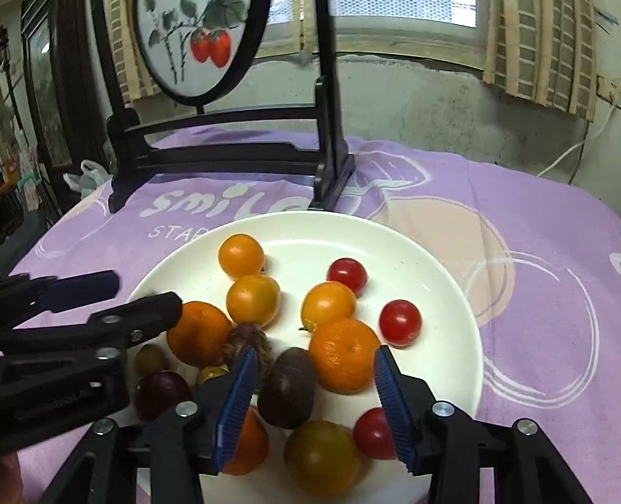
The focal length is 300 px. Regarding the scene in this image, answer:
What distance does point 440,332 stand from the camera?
183mm

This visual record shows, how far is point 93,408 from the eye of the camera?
0.065 meters

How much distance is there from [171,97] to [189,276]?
0.279 metres

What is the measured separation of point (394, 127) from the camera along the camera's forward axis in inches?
33.98

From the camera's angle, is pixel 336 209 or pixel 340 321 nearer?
pixel 340 321

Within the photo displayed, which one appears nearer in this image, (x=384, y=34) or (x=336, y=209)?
(x=336, y=209)

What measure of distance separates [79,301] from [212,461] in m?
0.139

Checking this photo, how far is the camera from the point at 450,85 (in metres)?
0.703

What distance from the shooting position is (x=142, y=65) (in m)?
0.776

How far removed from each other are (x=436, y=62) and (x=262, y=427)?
927 mm

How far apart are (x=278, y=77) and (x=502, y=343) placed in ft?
3.211

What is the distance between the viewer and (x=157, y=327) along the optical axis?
0.117m

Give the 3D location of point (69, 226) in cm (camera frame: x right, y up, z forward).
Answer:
(-39.4, 5.3, 36.7)

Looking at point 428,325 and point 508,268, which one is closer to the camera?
point 428,325

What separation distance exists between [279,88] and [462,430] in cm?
103.7

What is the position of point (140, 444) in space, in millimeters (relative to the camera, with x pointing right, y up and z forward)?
(-48, -52, 59)

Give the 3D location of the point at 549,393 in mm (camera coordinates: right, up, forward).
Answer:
(167, -94, 138)

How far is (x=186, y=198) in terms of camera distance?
37.4 cm

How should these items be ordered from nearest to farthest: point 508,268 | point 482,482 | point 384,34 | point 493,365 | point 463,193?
point 482,482, point 493,365, point 508,268, point 463,193, point 384,34

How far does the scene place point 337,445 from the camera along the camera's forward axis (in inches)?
4.54

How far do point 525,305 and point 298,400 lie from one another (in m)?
0.196

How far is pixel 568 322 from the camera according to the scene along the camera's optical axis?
172 mm

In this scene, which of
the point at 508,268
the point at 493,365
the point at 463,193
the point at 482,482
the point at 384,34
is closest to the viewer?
the point at 482,482
